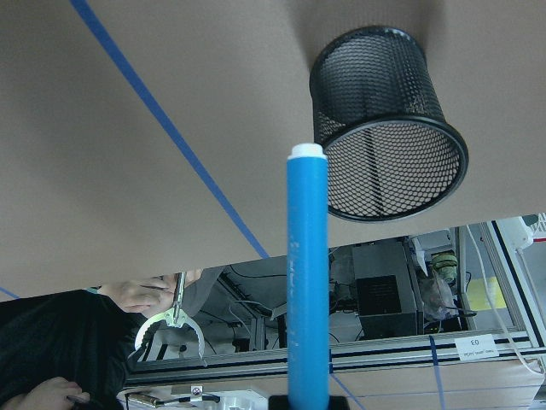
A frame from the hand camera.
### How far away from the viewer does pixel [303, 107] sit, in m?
0.311

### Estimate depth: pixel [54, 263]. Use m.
0.521

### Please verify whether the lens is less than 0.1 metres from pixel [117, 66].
no

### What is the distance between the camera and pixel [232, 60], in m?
0.281

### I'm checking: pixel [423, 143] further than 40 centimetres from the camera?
no

